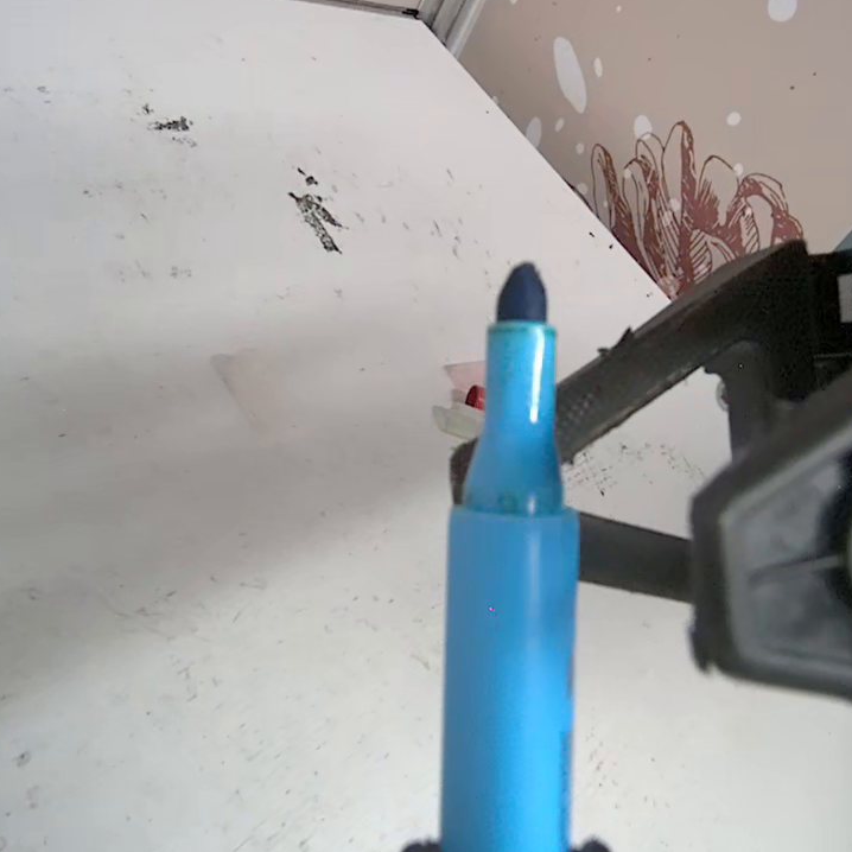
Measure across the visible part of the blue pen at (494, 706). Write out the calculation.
Real size: about 1.4 cm
Edges: (445, 705), (572, 708)
Size in pixels = sqrt((572 - 445)^2 + (708 - 705)^2) = 127 px
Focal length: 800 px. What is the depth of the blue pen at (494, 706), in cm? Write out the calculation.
Distance = focal length * real size / size in pixels = 800 * 1.4 / 127 = 8.8 cm
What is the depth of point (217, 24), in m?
0.54
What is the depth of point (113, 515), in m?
0.29
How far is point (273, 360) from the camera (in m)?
0.38
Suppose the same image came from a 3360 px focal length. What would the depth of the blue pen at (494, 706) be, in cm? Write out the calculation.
Distance = focal length * real size / size in pixels = 3360 * 1.4 / 127 = 37.0 cm
